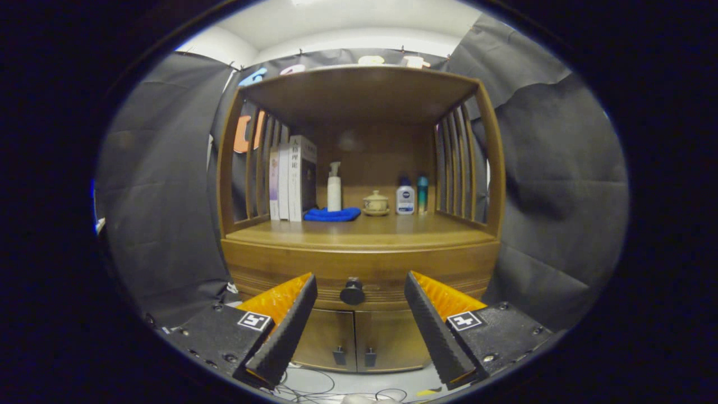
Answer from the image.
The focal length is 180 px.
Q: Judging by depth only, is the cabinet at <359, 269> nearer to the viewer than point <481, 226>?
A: yep
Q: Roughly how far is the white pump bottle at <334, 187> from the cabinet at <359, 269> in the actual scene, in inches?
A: 14.4 inches
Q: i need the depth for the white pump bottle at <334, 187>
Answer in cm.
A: 57.4 centimetres
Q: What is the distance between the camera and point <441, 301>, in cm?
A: 9.3 centimetres
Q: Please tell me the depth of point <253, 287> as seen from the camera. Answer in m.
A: 0.280 metres
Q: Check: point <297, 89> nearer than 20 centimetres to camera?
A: nope
